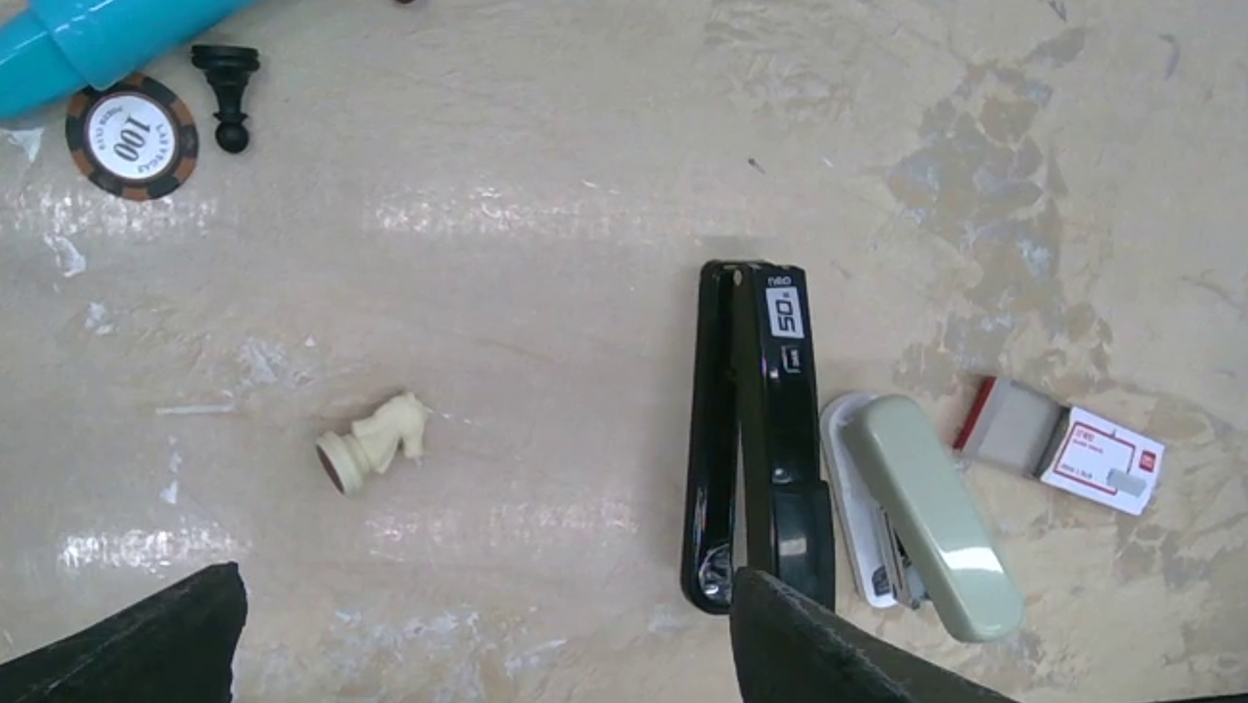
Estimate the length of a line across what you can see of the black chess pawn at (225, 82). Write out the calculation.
Actual size ≈ 3.2 cm
Edges: (225, 45), (225, 150)
Apparent size = 150 − 45 = 105 px
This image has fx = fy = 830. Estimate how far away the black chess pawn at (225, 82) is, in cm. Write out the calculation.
Distance = focal length × actual size / apparent size = 830 × 3.2 / 105 = 25.3 cm
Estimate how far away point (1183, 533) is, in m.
0.45
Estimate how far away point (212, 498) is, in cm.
30.4
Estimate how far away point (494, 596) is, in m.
0.34
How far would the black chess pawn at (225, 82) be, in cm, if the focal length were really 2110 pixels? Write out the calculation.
Distance = focal length × actual size / apparent size = 2110 × 3.2 / 105 = 64.3 cm
